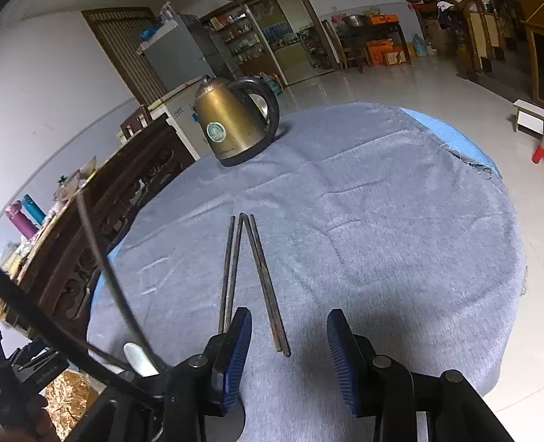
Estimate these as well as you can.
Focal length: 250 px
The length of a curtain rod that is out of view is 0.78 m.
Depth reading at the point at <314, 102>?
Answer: About 2738 mm.
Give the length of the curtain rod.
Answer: 0.78 m
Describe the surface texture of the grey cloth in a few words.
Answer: wrinkled, quilted-looking fabric
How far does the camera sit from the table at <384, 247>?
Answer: About 254 mm.
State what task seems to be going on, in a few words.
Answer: putting chopsticks into a dark holder
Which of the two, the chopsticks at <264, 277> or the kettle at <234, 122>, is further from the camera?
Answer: The kettle.
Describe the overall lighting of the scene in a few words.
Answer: bright, fairly even indoor light
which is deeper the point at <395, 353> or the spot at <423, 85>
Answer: The spot at <423, 85>.
